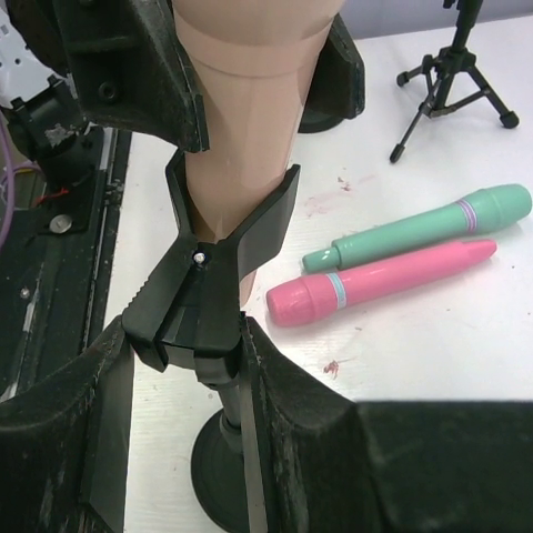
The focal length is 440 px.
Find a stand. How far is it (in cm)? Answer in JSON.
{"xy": [454, 60], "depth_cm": 48.6}
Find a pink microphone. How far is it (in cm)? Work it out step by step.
Location: (309, 299)
Endpoints: (269, 311), (485, 239)
Span in the image = sqrt((485 - 269)^2 + (311 - 239)^2) = 228 px
Actual span ≈ 23.1 cm
Distance from the camera = focal length * actual span / span in the image = 440 * 23.1 / 228 = 44.6 cm
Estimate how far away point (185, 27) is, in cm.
9.8
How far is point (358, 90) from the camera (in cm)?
10.8
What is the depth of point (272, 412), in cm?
7.2
